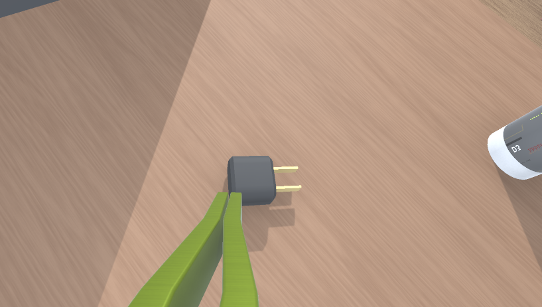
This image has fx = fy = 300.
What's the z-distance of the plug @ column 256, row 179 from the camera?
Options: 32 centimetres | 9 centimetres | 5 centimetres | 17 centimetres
17 centimetres
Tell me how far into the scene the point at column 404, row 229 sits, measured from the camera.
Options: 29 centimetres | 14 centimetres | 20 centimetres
20 centimetres
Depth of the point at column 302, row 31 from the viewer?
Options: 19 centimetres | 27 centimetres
27 centimetres
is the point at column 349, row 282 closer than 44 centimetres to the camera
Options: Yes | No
Yes
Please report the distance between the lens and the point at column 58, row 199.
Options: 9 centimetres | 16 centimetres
16 centimetres
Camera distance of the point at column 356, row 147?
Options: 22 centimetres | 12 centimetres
22 centimetres
